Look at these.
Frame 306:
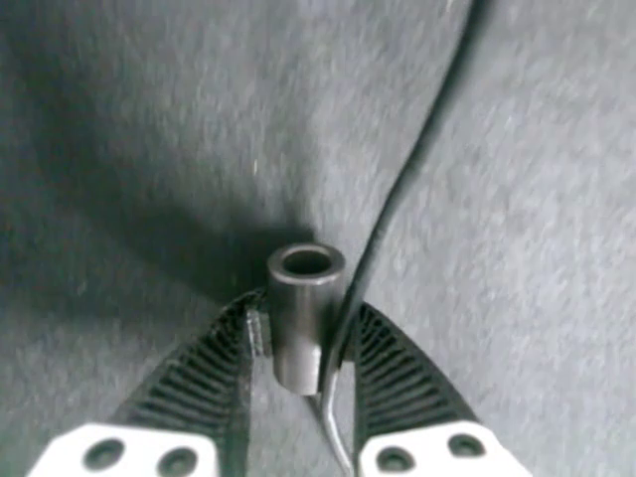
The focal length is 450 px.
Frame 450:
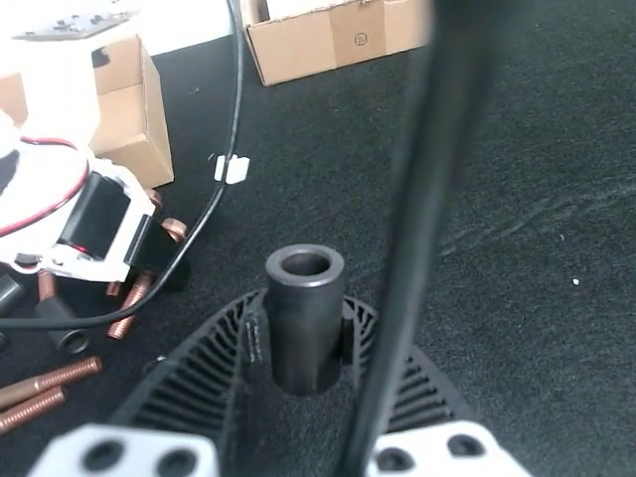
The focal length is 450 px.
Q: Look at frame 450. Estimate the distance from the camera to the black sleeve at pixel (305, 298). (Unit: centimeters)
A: 10.3
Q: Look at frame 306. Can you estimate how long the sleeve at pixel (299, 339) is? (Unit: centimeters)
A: 4.1
